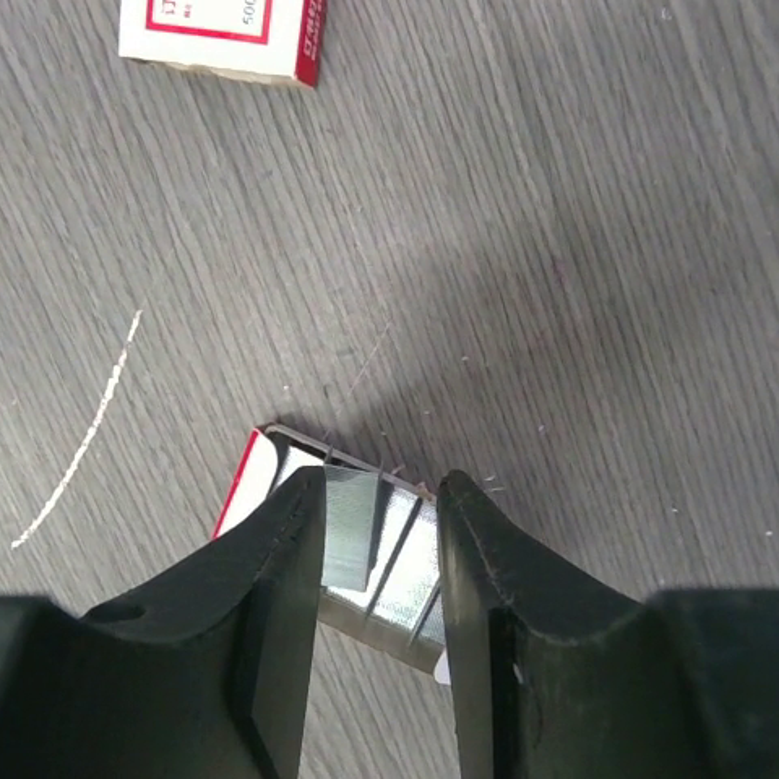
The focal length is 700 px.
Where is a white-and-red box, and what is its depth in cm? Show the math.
Location: (244, 39)
Edge pixels: (119, 43), (320, 43)
Size in pixels = 320 - 119 = 201 px
Physical size: about 4.2 cm
Distance = focal length * physical size / size in pixels = 700 * 4.2 / 201 = 14.6 cm
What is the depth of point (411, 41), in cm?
14.7
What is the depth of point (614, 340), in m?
0.154
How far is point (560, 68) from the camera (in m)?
0.143
